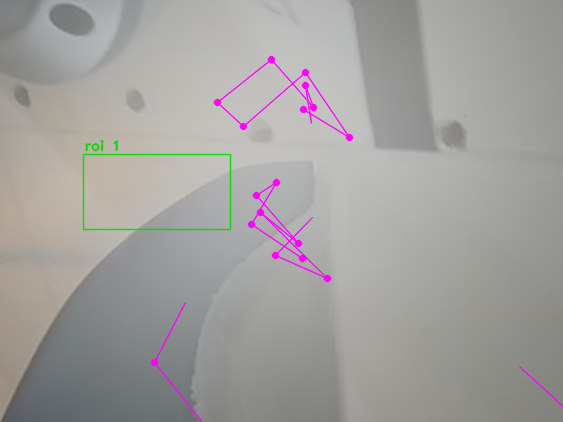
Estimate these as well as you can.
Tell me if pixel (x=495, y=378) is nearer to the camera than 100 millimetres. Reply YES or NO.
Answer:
NO.
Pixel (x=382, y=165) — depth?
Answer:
241 millimetres.
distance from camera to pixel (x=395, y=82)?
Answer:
227 millimetres.
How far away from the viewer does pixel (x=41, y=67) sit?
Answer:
285 millimetres.
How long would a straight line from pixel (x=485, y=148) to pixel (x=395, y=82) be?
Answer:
30 millimetres.
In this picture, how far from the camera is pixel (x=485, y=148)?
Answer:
220 millimetres.
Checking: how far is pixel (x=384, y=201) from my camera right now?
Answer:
246 millimetres.
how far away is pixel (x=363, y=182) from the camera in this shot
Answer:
247 millimetres.
